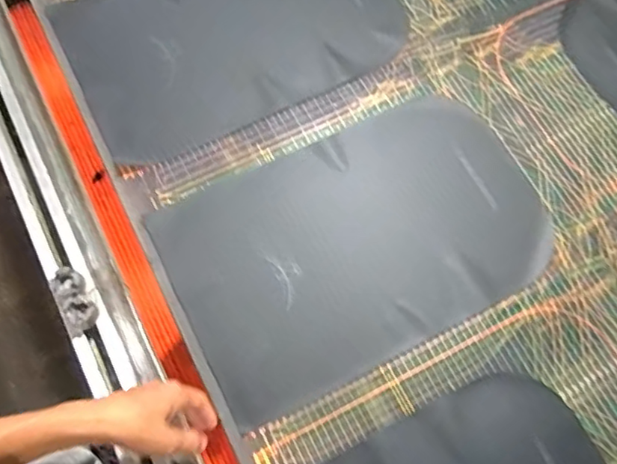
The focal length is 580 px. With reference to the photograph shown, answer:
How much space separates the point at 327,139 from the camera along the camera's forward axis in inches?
33.13

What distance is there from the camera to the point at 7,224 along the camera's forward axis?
5.000ft

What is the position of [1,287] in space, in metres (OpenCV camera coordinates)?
(-0.786, 0.143, 1.477)

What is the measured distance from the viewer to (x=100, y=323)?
0.71m

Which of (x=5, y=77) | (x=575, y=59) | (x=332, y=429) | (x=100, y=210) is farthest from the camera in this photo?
(x=100, y=210)

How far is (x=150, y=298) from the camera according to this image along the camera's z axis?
0.99 meters

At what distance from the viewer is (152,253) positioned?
74.5 cm

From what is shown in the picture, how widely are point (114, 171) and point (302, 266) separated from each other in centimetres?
29.3

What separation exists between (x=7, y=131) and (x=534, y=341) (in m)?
0.77

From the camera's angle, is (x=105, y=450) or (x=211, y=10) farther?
(x=211, y=10)

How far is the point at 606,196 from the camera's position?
82.7 cm

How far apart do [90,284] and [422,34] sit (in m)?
0.62

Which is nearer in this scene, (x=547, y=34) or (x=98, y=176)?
(x=547, y=34)

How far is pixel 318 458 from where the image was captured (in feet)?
2.25

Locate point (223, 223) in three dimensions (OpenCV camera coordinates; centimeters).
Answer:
(-11.2, -1.0, 76.6)

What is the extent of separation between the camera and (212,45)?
34.67 inches

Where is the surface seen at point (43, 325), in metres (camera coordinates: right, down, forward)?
(-0.676, 0.239, 1.467)

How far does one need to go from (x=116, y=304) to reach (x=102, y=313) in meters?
0.02

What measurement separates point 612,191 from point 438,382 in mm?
385

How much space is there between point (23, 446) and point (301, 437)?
33.5 cm

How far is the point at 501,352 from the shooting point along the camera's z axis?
0.74 metres

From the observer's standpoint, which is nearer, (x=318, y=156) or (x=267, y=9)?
(x=318, y=156)

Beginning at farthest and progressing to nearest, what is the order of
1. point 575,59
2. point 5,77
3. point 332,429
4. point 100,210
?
point 100,210
point 575,59
point 5,77
point 332,429
